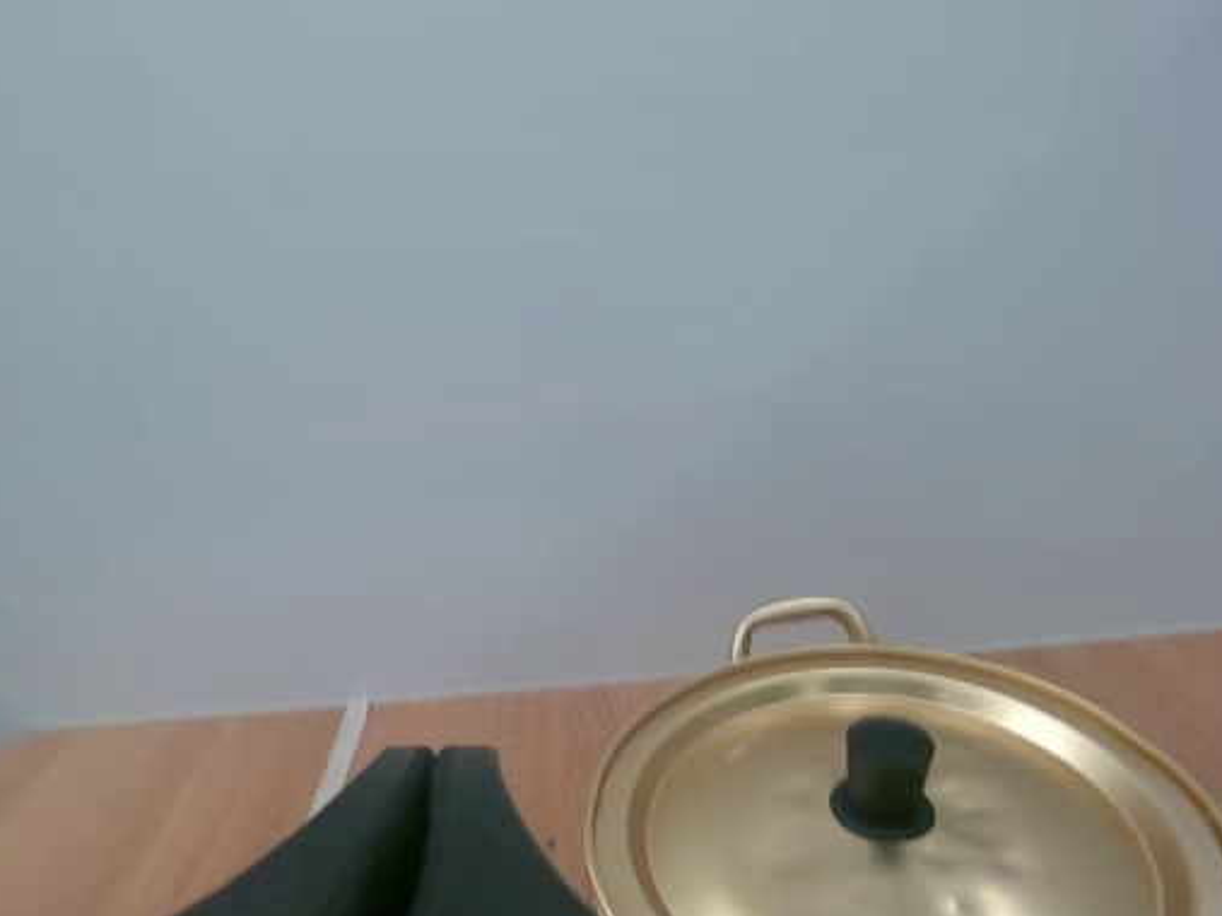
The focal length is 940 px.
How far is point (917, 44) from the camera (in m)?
0.359
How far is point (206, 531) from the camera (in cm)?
46.2
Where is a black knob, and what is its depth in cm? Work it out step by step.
Position in the image: (883, 779)
Edge pixels: (882, 717), (882, 840)
Span in pixels = 840 − 717 = 123 px
Actual span ≈ 3.3 cm
Distance = focal length × actual span / span in pixels = 940 × 3.3 / 123 = 25.2 cm
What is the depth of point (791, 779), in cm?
28.1
